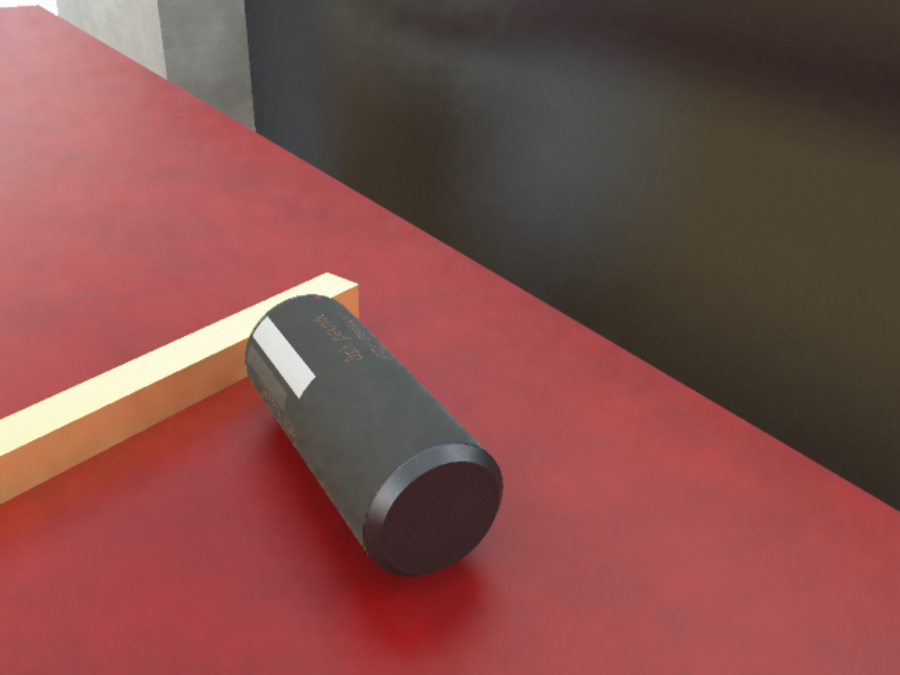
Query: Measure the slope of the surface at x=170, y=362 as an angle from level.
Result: 0 degrees
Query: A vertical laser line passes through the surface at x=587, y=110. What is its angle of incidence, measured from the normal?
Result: 90 degrees
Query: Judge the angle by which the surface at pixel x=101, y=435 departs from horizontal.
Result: 90 degrees
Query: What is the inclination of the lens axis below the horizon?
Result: 29 degrees
